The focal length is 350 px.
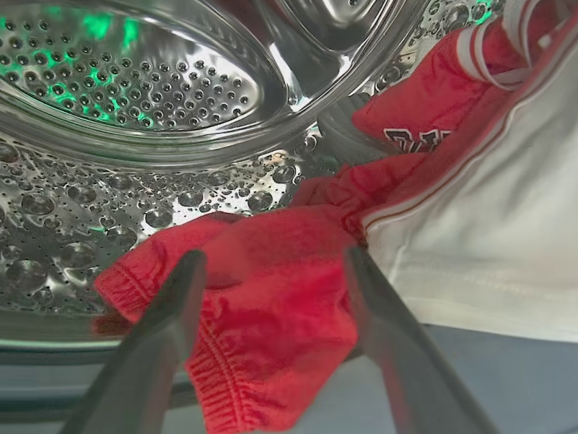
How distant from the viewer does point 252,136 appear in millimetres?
390

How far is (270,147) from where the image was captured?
388 millimetres

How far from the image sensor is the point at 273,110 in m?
0.385

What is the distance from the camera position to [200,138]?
37.6cm
